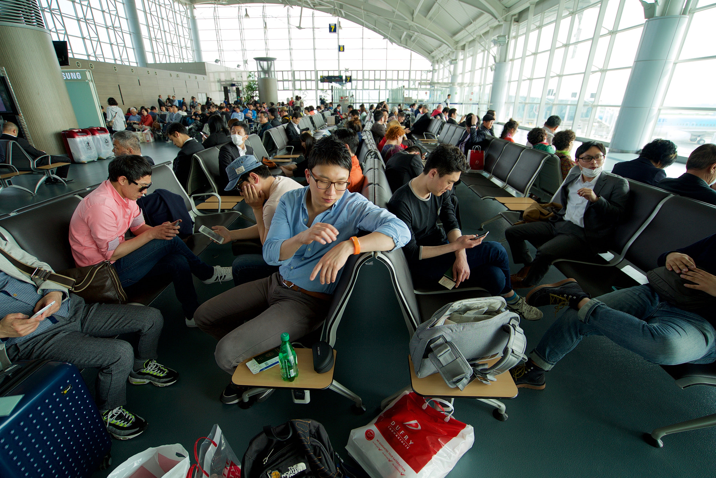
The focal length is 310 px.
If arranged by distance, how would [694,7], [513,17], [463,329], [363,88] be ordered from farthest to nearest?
[363,88], [513,17], [694,7], [463,329]

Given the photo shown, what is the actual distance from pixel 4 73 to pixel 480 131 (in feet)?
31.8

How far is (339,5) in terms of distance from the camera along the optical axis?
2552cm

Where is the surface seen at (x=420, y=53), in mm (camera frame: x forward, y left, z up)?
(30109, -6002, 17805)

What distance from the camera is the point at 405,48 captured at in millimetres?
29328

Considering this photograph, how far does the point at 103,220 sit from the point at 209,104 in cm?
1620

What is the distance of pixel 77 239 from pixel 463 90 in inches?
988

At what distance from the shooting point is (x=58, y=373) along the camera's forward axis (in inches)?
48.9

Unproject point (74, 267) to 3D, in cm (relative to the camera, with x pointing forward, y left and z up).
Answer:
(204, 184, -18)

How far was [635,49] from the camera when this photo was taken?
7551mm

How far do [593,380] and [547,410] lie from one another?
464 mm

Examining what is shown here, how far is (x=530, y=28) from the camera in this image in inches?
499

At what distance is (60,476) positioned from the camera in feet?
4.09

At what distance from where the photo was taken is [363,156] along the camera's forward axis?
14.9 ft

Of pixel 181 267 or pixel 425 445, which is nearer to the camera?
pixel 425 445

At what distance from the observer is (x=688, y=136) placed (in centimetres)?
750

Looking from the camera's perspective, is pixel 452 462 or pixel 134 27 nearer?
pixel 452 462

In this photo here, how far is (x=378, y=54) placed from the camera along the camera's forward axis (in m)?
28.1

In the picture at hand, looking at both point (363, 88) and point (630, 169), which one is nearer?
point (630, 169)

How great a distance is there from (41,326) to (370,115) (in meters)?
13.9

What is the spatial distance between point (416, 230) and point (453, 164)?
20.7 inches

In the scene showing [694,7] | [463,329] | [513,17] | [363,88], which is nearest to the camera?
[463,329]

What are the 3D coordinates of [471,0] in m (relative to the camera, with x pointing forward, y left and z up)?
(12.01, -4.35, 9.14)
